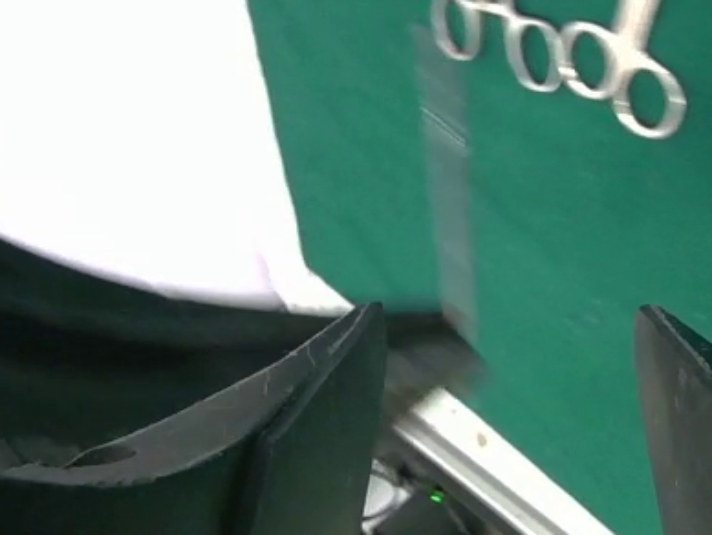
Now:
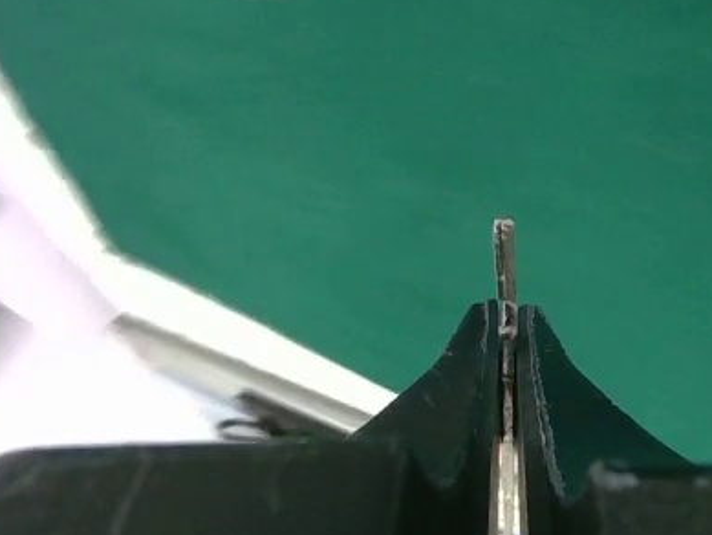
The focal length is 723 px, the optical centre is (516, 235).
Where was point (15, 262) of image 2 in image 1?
[216, 237]
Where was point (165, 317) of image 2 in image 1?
hidden
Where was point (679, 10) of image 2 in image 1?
out of view
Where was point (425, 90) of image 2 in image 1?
out of view
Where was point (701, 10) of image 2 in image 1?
out of view
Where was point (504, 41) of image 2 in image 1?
out of view
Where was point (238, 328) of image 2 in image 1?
hidden
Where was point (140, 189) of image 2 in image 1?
[397, 233]
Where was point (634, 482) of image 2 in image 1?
on the gripper
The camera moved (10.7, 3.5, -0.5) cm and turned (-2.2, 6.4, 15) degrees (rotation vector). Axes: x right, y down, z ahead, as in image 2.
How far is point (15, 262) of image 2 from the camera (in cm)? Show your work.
Match in image 1: (216, 237)
Lens distortion: too large to triangulate
Estimated depth ~ 64.2 cm
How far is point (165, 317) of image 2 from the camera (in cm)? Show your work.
Match in image 1: hidden, so can't triangulate
Estimated depth ~ 58.9 cm
